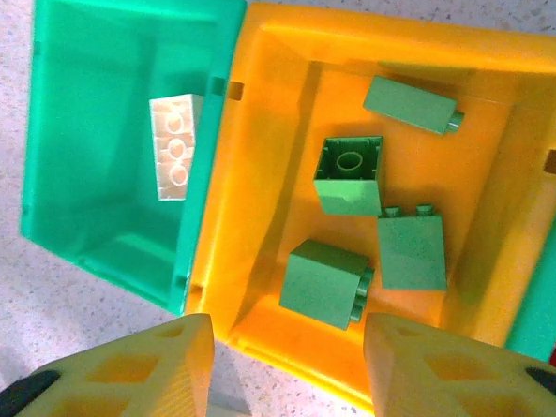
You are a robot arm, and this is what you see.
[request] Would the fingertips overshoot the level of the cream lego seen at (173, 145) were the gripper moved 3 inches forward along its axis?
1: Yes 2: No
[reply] 2: No
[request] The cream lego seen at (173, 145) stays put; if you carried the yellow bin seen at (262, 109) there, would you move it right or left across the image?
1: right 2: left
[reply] 2: left
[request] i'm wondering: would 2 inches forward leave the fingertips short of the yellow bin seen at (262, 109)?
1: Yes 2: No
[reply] 1: Yes
